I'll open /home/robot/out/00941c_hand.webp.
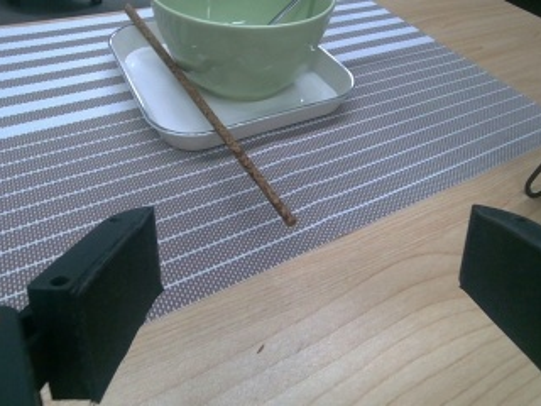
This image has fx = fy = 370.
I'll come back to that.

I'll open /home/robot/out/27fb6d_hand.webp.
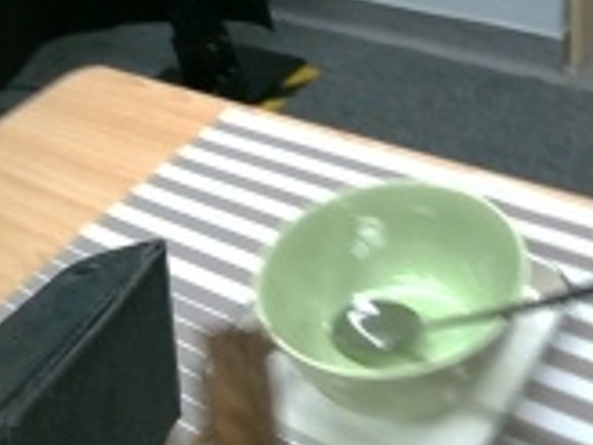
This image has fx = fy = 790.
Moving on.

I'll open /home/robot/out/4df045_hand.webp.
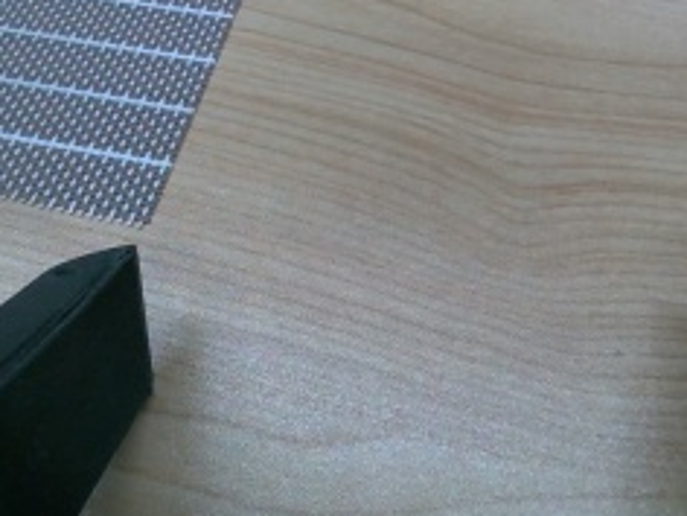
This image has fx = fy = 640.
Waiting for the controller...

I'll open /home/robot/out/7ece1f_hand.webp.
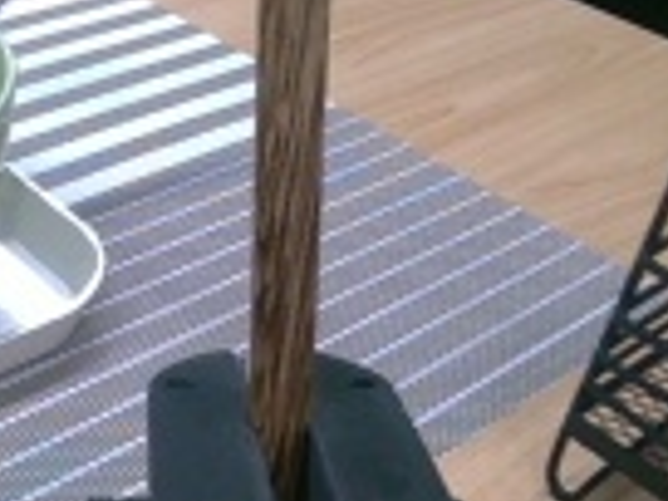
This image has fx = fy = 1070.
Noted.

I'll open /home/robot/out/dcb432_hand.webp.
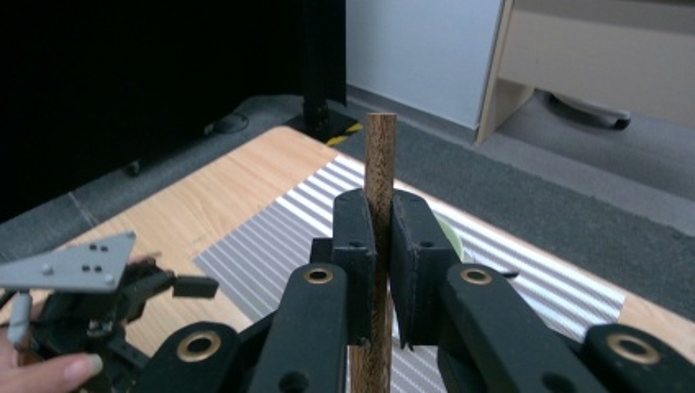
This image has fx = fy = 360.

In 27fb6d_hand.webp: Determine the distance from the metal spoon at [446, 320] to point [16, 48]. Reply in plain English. About 1597mm apart.
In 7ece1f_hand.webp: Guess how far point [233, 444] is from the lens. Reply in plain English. Estimated at 89mm.
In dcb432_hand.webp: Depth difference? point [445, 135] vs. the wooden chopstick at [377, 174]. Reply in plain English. 1617mm more distance.
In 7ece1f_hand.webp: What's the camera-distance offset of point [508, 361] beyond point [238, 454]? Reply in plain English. That's about 230mm.
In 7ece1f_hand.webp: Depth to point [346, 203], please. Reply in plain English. 374mm or so.
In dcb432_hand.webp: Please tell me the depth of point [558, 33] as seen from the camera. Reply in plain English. Its depth is about 1207mm.
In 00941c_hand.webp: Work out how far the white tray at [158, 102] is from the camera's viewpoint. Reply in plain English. It's roughly 255mm from the lens.
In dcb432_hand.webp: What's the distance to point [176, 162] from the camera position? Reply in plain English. That's 1637mm.
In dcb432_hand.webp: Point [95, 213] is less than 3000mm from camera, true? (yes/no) yes
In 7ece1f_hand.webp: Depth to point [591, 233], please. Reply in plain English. 381mm from the camera.
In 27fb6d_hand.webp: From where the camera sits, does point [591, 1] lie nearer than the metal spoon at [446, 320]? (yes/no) no
